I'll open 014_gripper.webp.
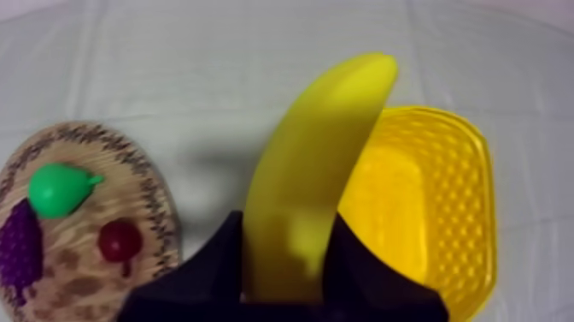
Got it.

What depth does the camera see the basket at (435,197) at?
roughly 37.1 centimetres
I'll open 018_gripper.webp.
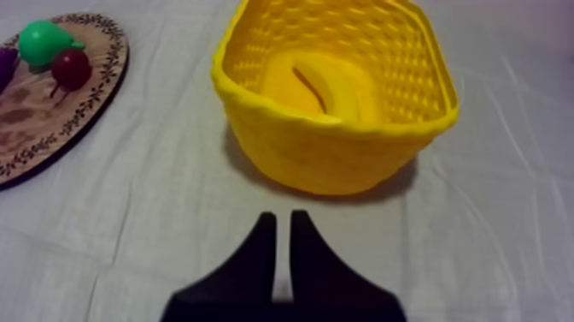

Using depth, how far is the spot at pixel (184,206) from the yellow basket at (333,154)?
roughly 13.3 centimetres
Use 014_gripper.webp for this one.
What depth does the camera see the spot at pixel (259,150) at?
roughly 37.5 centimetres
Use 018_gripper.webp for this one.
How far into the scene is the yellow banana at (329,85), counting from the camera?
roughly 36.6 centimetres
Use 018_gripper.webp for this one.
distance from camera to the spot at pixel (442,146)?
roughly 34.1 centimetres
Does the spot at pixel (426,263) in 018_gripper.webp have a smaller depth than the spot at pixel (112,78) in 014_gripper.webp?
yes
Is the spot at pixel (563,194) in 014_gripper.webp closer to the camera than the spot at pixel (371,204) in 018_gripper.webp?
no
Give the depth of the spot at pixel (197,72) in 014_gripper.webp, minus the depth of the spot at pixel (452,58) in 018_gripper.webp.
-6.0 centimetres
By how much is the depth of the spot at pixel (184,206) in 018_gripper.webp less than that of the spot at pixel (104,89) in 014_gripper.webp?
10.1 centimetres
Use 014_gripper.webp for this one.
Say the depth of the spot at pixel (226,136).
roughly 37.3 centimetres
